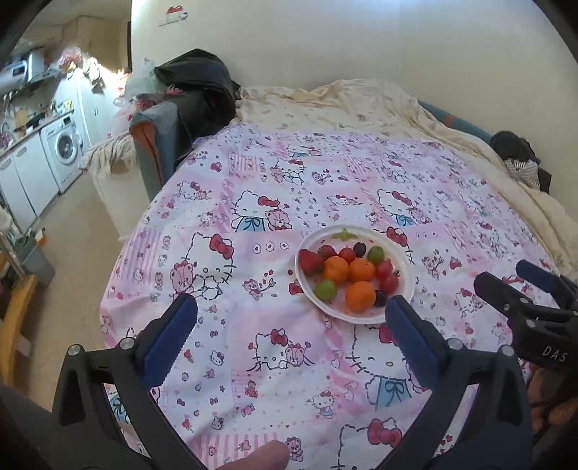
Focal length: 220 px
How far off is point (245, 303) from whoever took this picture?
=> From the lens, point (245, 303) is about 10.8 inches away.
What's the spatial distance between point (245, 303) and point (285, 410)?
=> A straight line from point (245, 303) to point (285, 410) would be 5.7 inches long.
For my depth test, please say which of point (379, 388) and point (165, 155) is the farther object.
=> In this photo, of point (379, 388) and point (165, 155), the more distant one is point (165, 155).
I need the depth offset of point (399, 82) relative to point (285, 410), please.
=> Along the depth axis, point (399, 82) lies beyond point (285, 410) by 45.2 inches.
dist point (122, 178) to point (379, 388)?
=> Between point (122, 178) and point (379, 388), the distance is 36.5 inches.
